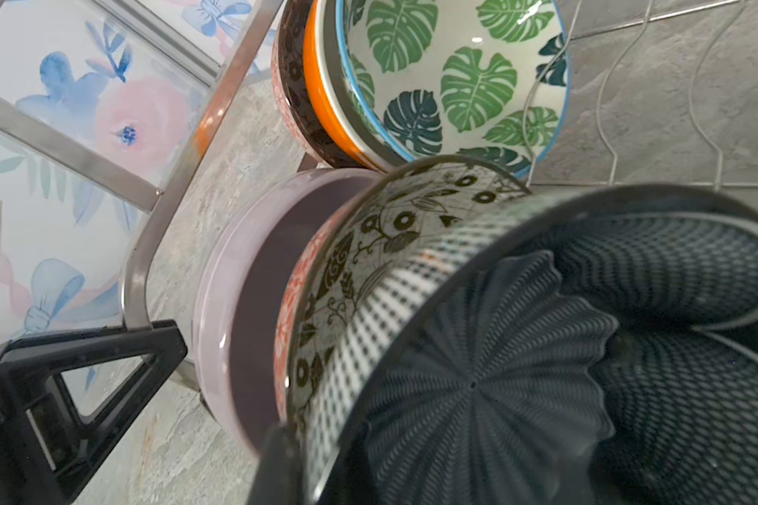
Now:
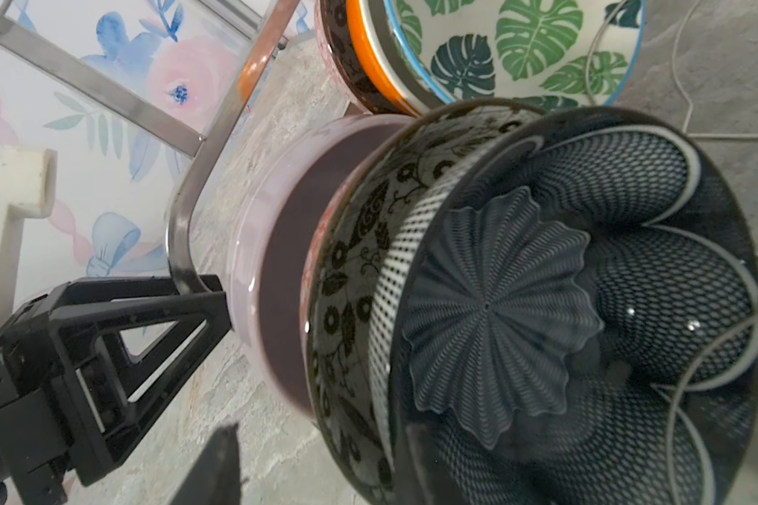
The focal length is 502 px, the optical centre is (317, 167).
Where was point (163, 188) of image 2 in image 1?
[109, 232]
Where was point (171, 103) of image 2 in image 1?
[119, 145]
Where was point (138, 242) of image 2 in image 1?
[81, 289]
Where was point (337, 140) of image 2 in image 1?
[303, 194]
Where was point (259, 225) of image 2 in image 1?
[228, 282]
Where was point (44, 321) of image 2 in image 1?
out of view
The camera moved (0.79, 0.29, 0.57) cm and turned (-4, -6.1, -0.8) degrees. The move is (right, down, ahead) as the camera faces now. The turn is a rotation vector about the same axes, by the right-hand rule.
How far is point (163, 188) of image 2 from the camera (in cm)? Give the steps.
Same point in image 1: (109, 232)
Lens distortion: small
Corrected for the turn = (109, 232) rotated by (4, 6.1, 0.8) degrees = (170, 192)
Parallax in x = 170 - 163 = 7 px, too small to triangulate
Depth ≈ 72.1 cm
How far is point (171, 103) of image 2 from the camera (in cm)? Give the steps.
Same point in image 1: (119, 145)
Lens distortion: small
Corrected for the turn = (119, 145) rotated by (4, 6.1, 0.8) degrees = (178, 109)
Parallax in x = 178 - 171 = 7 px, too small to triangulate
Depth ≈ 72.5 cm
